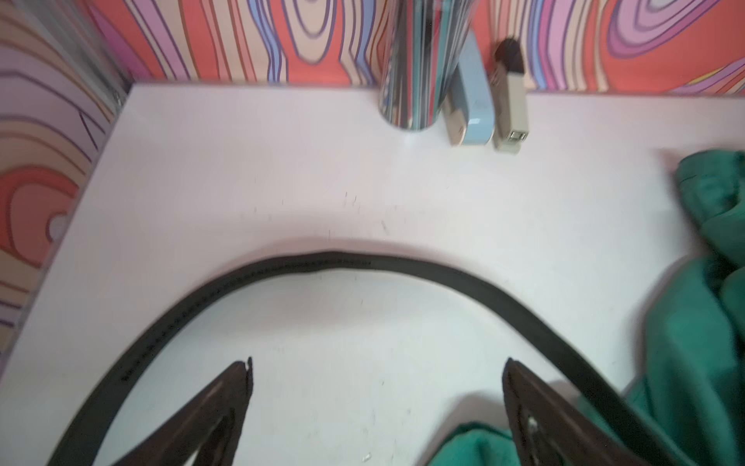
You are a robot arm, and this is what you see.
Query: from the fingertips, is the belt at [323, 260] under 8 centimeters away
Result: No
